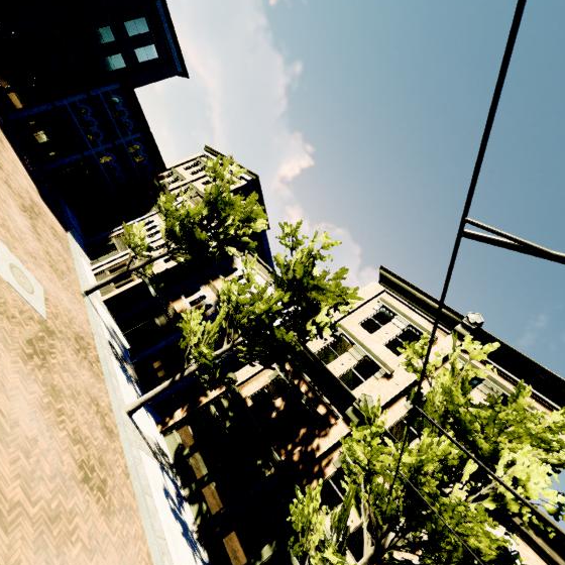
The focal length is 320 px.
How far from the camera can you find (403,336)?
1664 cm

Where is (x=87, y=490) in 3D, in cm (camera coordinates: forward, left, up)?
(663, 418, -448)

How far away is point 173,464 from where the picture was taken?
13358 millimetres

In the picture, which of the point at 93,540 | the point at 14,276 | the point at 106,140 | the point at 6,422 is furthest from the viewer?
the point at 106,140

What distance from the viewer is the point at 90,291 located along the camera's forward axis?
1606cm

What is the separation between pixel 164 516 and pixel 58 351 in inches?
233

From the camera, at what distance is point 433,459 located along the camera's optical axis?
674 cm

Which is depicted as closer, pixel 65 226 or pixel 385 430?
pixel 385 430

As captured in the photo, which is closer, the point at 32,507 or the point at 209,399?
the point at 32,507

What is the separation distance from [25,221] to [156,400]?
9.73 metres

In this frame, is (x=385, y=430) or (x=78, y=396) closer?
(x=78, y=396)

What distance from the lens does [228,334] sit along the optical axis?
46.3ft

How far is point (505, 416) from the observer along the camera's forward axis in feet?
24.7

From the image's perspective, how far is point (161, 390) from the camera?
12.1 m

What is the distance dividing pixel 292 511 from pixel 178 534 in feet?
16.3

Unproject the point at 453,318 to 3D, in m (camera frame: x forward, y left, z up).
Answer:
(16.30, -8.59, -1.87)

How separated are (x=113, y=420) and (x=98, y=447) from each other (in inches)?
88.3

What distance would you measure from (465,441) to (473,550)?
2194mm

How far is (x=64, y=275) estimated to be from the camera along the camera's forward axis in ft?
48.2

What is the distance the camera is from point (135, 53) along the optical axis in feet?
93.9

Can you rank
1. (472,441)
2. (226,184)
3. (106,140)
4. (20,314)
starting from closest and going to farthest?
(472,441) → (20,314) → (226,184) → (106,140)

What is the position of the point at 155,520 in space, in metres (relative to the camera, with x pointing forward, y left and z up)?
(8.69, 3.55, -6.69)

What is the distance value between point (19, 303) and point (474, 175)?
426 inches
